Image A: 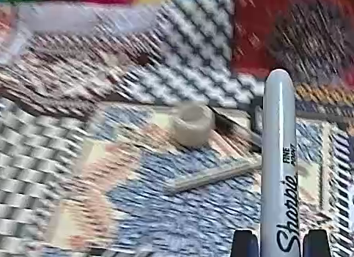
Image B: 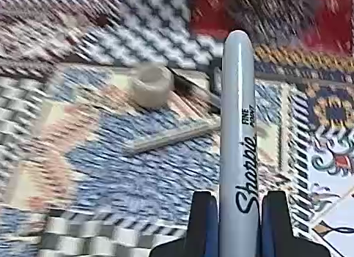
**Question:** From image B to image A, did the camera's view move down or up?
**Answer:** up

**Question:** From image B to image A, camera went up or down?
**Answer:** up

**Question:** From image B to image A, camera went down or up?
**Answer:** up

